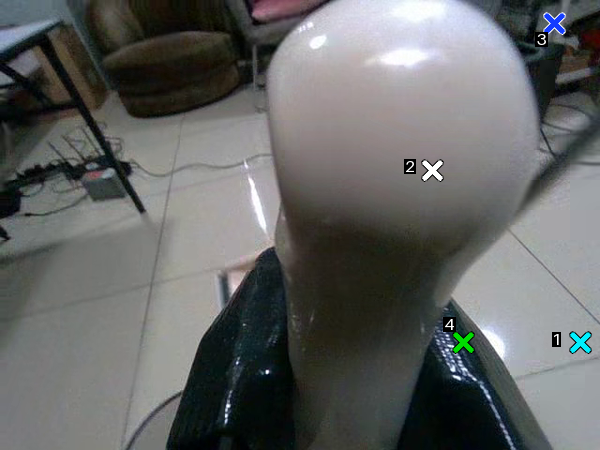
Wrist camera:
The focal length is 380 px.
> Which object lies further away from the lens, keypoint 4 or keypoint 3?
keypoint 3
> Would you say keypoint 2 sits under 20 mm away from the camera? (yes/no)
No.
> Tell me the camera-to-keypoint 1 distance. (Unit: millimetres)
819
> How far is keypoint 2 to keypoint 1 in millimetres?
994
